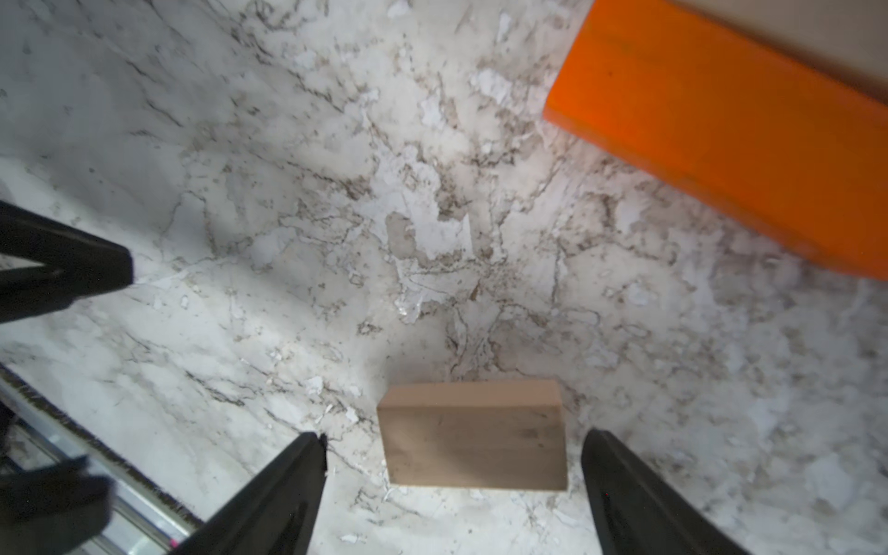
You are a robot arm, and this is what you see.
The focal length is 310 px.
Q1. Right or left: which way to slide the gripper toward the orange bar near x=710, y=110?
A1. Right.

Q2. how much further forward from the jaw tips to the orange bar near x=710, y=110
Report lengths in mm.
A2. Around 18 mm.

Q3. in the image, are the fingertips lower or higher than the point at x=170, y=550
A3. Higher.

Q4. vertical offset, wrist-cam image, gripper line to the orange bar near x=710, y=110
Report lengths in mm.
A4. Up 88 mm.

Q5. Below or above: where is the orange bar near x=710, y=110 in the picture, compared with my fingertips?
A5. Above.

